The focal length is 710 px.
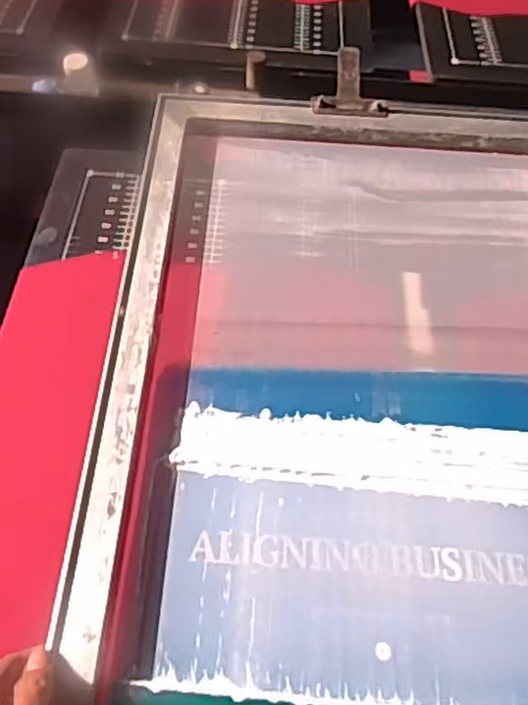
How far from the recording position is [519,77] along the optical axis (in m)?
0.932

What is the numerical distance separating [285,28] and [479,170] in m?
0.417

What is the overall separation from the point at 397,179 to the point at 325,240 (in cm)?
10.2

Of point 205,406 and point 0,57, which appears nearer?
point 205,406

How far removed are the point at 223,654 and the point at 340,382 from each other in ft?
0.731

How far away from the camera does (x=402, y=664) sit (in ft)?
1.806

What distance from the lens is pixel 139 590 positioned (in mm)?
563

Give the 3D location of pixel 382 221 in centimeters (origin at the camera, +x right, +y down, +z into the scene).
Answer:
(12.7, -14.3, 75.3)

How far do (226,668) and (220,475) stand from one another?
12.9cm

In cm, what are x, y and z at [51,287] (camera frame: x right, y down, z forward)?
(-22.0, -7.1, 74.0)

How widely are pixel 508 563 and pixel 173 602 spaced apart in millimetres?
251

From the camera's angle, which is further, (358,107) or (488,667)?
(358,107)

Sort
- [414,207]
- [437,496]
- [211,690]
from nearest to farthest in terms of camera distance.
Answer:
[211,690] → [437,496] → [414,207]

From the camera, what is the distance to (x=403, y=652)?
55.4cm

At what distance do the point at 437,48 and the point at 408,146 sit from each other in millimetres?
308

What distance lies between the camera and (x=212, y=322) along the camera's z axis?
0.667 meters

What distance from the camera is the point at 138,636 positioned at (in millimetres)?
550

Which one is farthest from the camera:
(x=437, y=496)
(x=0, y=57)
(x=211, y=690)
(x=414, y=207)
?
(x=0, y=57)

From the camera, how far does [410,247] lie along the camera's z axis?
757 millimetres

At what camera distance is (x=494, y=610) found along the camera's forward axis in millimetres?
570

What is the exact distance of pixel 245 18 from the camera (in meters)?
0.976

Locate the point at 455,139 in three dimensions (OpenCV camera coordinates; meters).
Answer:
(0.210, -0.232, 0.747)

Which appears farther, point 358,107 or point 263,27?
point 263,27
